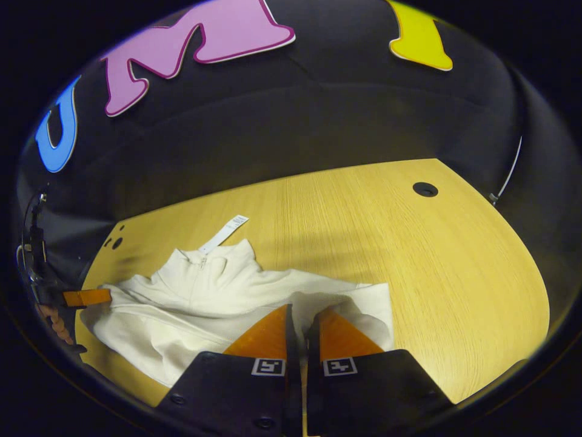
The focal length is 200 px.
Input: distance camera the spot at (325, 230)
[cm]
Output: 31.0 cm
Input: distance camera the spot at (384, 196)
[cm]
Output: 34.4 cm
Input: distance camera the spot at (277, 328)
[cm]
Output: 9.9 cm
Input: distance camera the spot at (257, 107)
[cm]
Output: 29.8 cm
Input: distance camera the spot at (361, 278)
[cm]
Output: 22.8 cm
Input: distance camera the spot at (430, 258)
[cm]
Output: 21.8 cm
